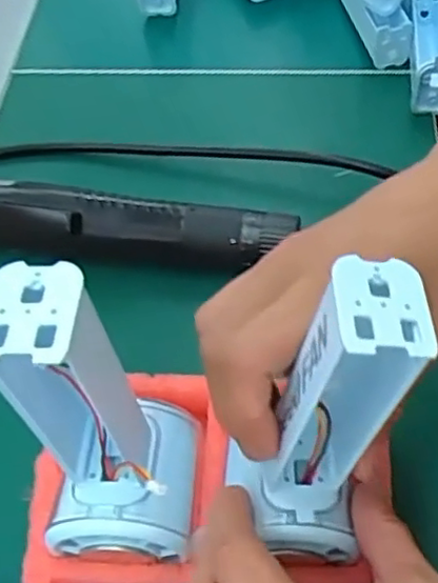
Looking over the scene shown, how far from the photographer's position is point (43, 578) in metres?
0.27

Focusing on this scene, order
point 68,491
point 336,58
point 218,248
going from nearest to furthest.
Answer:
point 68,491 → point 218,248 → point 336,58

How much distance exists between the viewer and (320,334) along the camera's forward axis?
19.2cm

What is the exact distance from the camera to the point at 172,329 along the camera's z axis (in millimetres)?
399

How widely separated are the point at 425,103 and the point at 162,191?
18.3 centimetres

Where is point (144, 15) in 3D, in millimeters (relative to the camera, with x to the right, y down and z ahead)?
(-56, -211, 558)

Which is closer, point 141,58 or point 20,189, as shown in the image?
point 20,189

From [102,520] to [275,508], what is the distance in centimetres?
6.2

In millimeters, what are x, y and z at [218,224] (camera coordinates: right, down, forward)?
(0, -36, 378)

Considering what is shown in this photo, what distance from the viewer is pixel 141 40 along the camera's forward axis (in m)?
0.55

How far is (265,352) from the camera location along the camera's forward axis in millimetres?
211

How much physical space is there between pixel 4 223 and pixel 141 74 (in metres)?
0.18

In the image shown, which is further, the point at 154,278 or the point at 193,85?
the point at 193,85

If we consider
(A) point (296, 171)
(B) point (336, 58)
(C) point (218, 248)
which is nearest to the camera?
(C) point (218, 248)

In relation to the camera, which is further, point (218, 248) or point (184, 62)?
point (184, 62)

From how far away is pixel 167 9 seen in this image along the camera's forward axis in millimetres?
555

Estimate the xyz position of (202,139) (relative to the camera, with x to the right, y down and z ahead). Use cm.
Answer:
(-1.2, -11.5, 54.1)

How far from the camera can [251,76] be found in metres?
0.51

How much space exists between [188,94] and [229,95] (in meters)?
0.03

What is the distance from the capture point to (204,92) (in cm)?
52.0

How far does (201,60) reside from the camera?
1.684 feet

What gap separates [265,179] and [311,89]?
9.7 centimetres

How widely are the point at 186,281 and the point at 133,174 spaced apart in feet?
0.35
